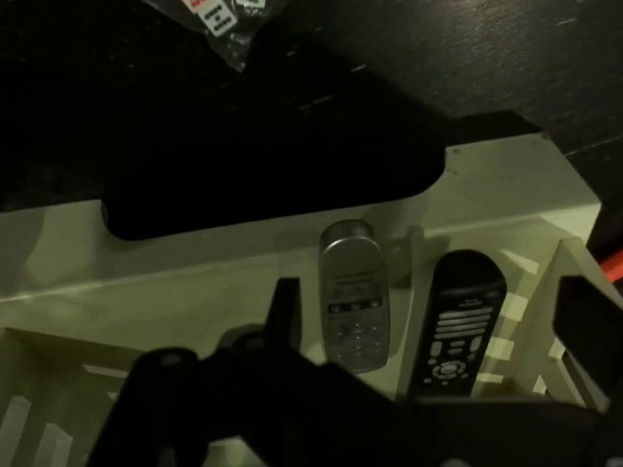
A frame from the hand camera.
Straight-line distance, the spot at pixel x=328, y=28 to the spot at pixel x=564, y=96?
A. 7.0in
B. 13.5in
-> A. 7.0in
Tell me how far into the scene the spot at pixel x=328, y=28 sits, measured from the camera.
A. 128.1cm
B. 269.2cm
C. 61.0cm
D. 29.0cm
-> D. 29.0cm
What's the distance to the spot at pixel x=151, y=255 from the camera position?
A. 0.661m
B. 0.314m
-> B. 0.314m
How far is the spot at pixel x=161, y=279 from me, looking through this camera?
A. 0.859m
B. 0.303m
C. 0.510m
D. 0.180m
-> B. 0.303m
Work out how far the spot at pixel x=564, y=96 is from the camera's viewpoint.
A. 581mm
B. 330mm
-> B. 330mm
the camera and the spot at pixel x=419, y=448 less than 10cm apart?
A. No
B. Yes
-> B. Yes
